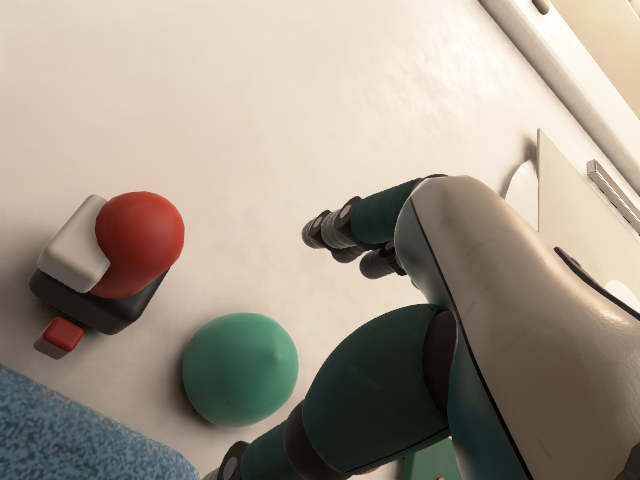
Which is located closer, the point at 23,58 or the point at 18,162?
the point at 18,162

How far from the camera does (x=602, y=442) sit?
65mm

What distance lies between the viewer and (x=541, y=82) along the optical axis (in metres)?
1.034

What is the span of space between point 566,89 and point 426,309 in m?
1.127

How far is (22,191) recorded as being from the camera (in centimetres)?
30.5

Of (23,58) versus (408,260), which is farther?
(23,58)

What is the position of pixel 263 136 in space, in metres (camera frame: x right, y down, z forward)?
(-0.054, -0.099, 0.455)

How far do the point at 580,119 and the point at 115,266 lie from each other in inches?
44.89

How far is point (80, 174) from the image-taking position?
0.332m

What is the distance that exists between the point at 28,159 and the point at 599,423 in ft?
1.143

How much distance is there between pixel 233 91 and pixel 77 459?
0.336 metres

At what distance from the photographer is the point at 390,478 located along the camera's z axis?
1.333 feet

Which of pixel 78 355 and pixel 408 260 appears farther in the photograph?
pixel 78 355

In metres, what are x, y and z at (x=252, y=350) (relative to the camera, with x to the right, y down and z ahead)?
(-0.043, 0.071, 0.303)

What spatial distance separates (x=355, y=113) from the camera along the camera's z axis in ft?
1.845

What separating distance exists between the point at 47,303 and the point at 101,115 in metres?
0.149

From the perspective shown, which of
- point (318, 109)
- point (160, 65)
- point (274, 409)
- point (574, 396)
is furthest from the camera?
point (318, 109)

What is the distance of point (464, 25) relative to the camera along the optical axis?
87.3 centimetres

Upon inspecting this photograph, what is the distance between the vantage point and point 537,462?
0.224ft

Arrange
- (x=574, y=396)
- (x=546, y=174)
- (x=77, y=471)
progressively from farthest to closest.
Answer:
(x=546, y=174)
(x=77, y=471)
(x=574, y=396)

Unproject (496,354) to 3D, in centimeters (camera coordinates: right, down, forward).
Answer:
(3.0, 2.0, 8.1)

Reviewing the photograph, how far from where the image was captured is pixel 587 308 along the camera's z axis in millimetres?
82

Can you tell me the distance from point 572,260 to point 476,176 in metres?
0.623
